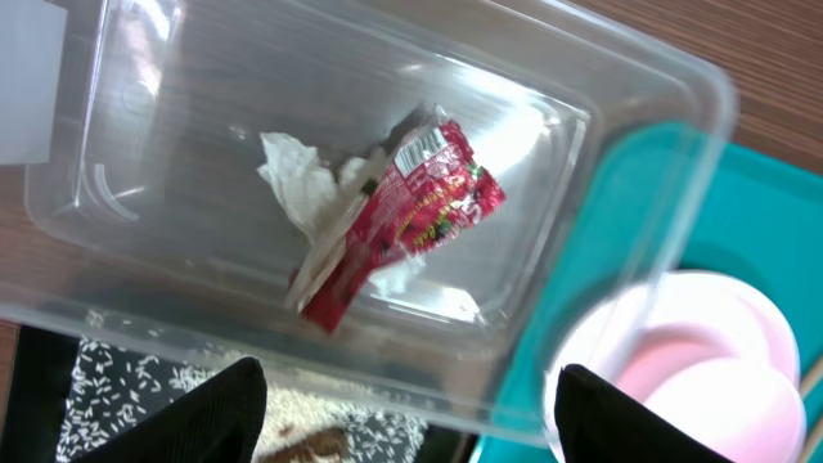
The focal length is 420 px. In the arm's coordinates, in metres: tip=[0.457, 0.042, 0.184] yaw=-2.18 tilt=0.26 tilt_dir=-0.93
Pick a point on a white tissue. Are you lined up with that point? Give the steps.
White tissue: pixel (302, 187)
Where the gripper would land: (390, 245)
Offset right in the image ≈ -0.052 m
Offset up in the image ≈ 0.027 m
Image right, in the arm's axes = (cos(yaw), sin(yaw)) = (cos(-2.18), sin(-2.18)) = (-0.572, -0.820)
Image up, in the arm's axes = (-sin(yaw), cos(yaw)) = (0.820, -0.572)
Move = offset right × image right + offset up × image up = -0.052 × (-0.572, -0.820) + 0.027 × (0.820, -0.572) = (0.052, 0.027) m
Target = tip + move = (0.457, 0.042) + (0.052, 0.027) = (0.509, 0.069) m
Length of the move = √(0.052² + 0.027²) = 0.059 m
Lined up (within 0.02 m)? 0.059 ≥ 0.02, so no
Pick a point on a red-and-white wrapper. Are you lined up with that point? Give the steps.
Red-and-white wrapper: pixel (405, 220)
Where the gripper would land: (390, 245)
Offset right in the image ≈ 0.008 m
Offset up in the image ≈ 0.013 m
Image right, in the arm's axes = (cos(yaw), sin(yaw)) = (cos(-2.18), sin(-2.18)) = (-0.572, -0.820)
Image up, in the arm's axes = (-sin(yaw), cos(yaw)) = (0.820, -0.572)
Move = offset right × image right + offset up × image up = 0.008 × (-0.572, -0.820) + 0.013 × (0.820, -0.572) = (0.006, -0.014) m
Target = tip + move = (0.457, 0.042) + (0.006, -0.014) = (0.463, 0.028) m
Length of the move = √(0.006² + (-0.014)²) = 0.015 m
Lined up (within 0.02 m)? 0.015 < 0.02, so yes
